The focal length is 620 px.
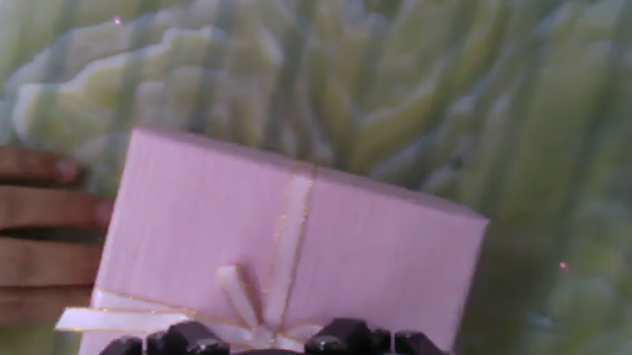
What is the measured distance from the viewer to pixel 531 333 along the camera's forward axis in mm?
358

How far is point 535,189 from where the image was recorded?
0.347 metres

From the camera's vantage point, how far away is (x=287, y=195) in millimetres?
255

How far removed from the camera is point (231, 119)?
1.075 feet

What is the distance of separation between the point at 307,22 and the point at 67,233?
0.170 meters

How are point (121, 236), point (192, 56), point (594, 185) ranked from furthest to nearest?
point (594, 185) → point (192, 56) → point (121, 236)

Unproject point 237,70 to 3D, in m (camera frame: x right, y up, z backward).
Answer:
(-0.041, 0.057, -0.325)

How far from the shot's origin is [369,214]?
0.258 meters

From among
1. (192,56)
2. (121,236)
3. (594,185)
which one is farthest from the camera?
(594,185)

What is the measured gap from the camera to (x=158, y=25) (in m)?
0.319

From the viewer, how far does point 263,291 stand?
10.13 inches

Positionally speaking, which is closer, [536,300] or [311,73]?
[311,73]

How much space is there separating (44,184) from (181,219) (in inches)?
4.39

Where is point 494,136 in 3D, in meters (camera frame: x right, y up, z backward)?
(0.096, 0.022, -0.342)

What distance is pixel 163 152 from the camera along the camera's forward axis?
0.247 meters

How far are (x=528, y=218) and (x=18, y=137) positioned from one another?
27.8 cm

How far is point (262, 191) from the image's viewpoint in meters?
0.254

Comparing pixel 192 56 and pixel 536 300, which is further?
pixel 536 300

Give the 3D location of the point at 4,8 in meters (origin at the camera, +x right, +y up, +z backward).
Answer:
(-0.161, 0.087, -0.311)

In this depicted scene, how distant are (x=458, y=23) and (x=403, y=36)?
30mm

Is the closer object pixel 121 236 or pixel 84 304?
pixel 121 236

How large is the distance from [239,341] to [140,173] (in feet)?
0.266

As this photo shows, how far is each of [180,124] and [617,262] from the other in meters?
0.252
